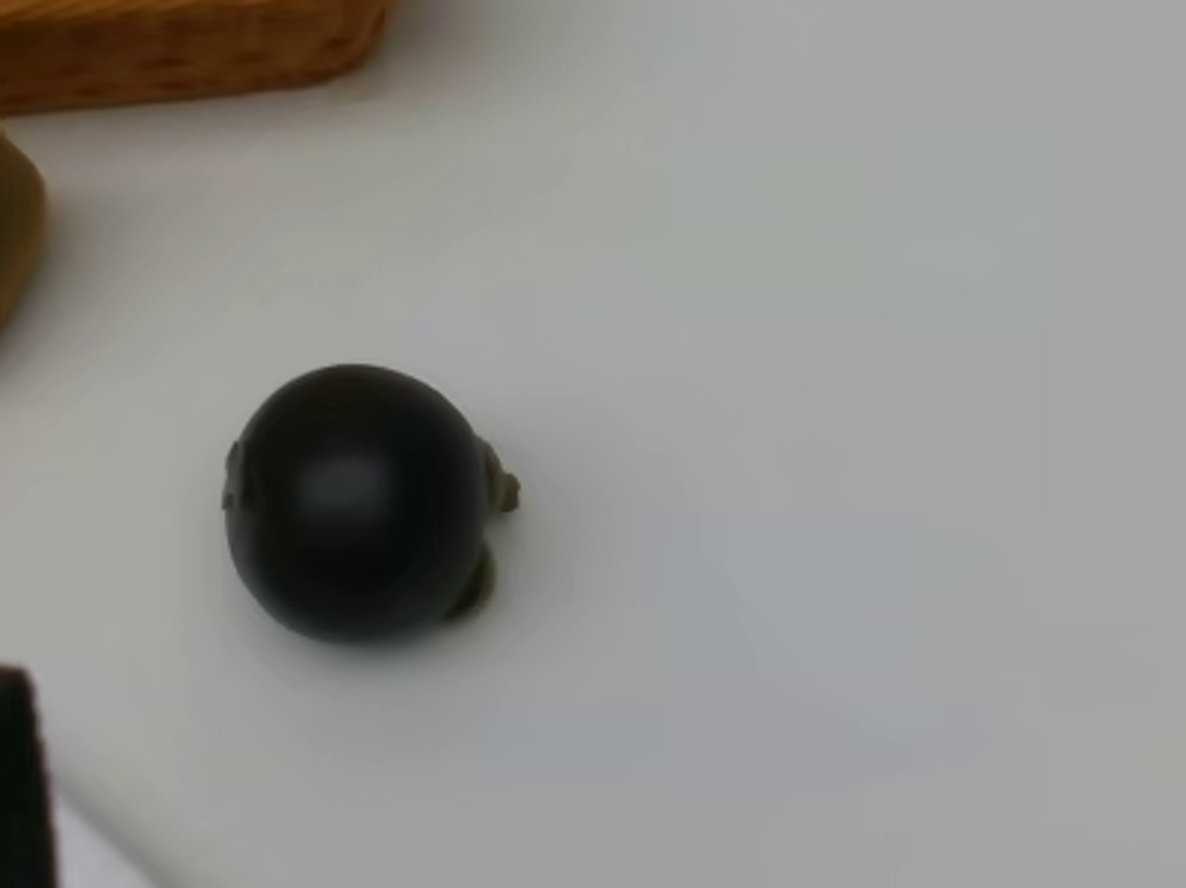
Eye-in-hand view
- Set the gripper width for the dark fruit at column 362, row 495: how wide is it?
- 71 mm
